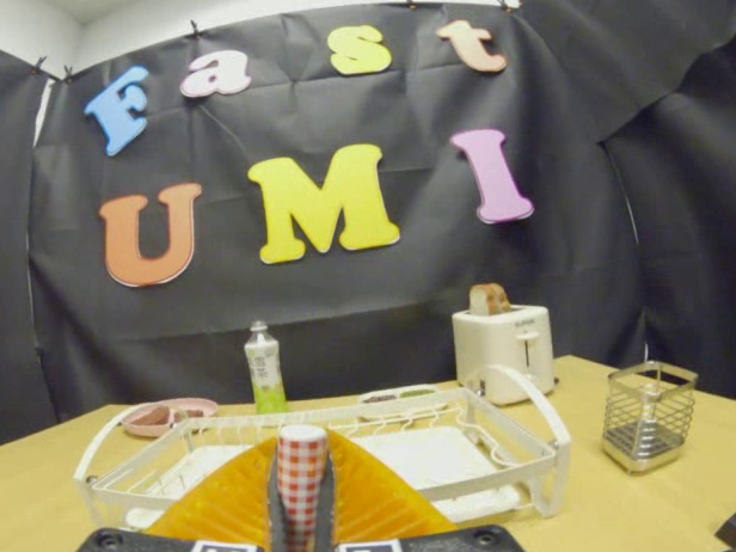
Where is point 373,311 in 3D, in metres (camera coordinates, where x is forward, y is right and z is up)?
(0.909, 0.014, -0.095)

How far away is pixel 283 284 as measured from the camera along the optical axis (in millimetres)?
906

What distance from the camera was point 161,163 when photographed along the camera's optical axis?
912 mm

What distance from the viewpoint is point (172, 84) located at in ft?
3.099

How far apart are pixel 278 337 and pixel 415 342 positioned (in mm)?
325

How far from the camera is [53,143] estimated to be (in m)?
0.844

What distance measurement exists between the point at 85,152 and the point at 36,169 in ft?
0.612

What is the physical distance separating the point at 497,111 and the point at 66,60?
173.5cm

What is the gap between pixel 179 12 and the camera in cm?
106.0

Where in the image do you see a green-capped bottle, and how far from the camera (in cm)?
(265, 368), 61.4 cm

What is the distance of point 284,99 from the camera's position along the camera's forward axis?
0.959m

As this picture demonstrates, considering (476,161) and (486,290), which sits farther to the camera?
(476,161)

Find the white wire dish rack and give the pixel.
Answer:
(484, 457)

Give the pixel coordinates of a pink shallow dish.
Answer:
(167, 416)

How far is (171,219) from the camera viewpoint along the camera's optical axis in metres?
0.896

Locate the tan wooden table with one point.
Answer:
(6, 516)

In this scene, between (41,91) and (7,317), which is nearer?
(7,317)

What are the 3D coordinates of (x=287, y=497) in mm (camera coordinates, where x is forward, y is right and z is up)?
(91, -20, -73)

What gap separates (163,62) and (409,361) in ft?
4.259

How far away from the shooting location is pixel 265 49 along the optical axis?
3.212 feet

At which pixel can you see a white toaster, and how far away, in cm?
(504, 347), 56.7 cm

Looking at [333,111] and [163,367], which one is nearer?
[163,367]
